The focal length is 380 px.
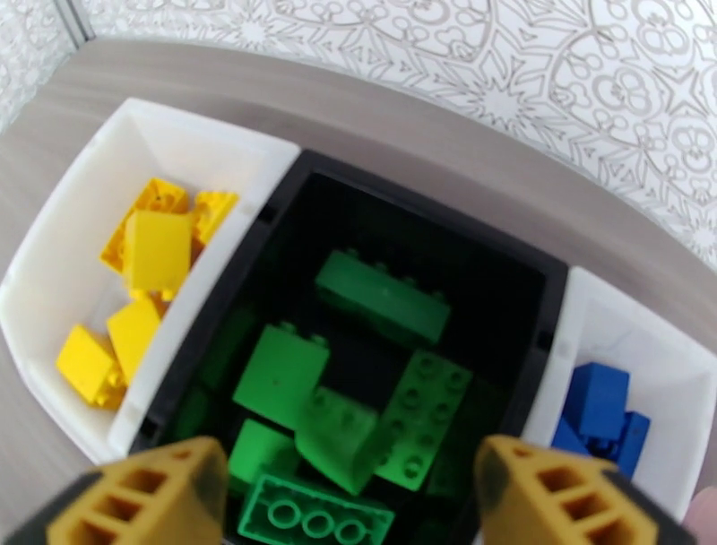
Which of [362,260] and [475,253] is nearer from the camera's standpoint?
[475,253]

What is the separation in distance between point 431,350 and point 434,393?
3.0 cm

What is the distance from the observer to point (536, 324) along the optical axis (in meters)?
0.122

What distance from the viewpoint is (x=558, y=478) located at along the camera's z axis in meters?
0.069

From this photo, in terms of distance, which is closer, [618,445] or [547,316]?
[547,316]

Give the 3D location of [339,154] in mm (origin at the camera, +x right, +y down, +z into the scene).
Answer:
(-11, -81, 245)

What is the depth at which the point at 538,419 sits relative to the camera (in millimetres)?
110

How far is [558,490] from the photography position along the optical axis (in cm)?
6.7

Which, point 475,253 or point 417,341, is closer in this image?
point 475,253

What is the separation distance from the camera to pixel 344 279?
17.6cm

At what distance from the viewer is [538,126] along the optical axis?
10.28 inches

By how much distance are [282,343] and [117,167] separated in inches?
5.51

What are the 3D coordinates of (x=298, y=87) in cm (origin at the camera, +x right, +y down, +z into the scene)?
(-4.6, -15.1, 27.2)

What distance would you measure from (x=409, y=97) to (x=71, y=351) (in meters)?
0.293

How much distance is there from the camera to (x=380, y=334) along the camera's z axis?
19.0cm

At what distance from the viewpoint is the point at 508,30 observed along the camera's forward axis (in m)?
0.200

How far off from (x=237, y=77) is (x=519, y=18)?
0.763 ft
